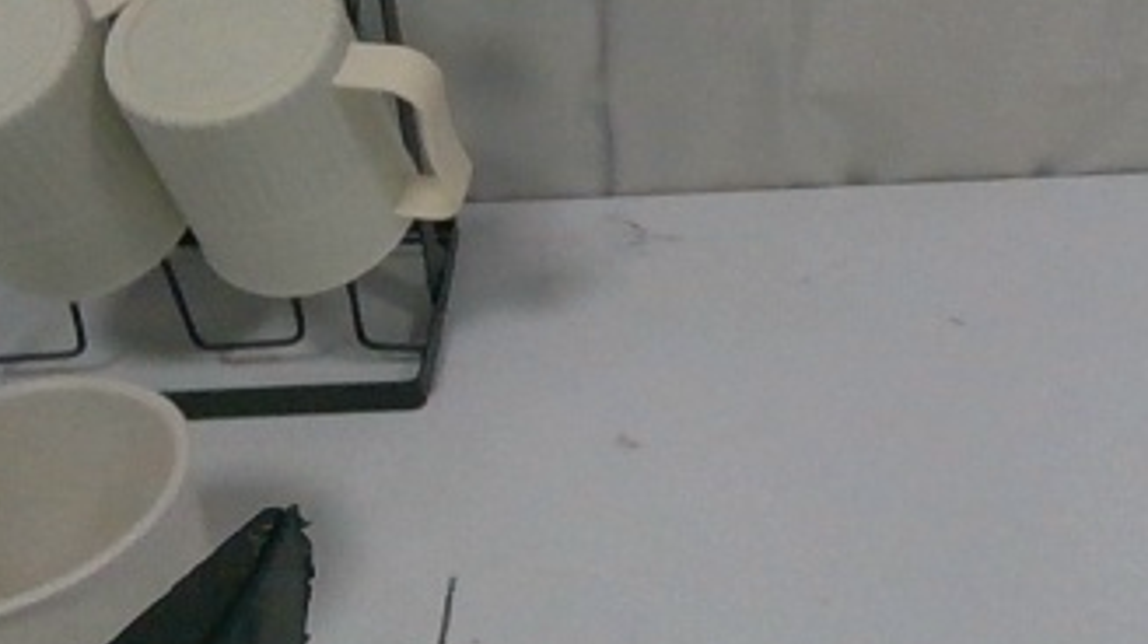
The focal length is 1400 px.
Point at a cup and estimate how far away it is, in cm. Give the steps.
Pixel: (243, 78)
Endpoints: (162, 175), (387, 47)
Apparent size = sqrt((387 - 162)^2 + (175 - 47)^2) = 259 px
True size ≈ 8.1 cm
Distance = focal length * true size / apparent size = 1400 * 8.1 / 259 = 43.8 cm
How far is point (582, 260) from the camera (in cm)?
60.8
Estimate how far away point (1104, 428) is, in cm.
50.5
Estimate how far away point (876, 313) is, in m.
0.569
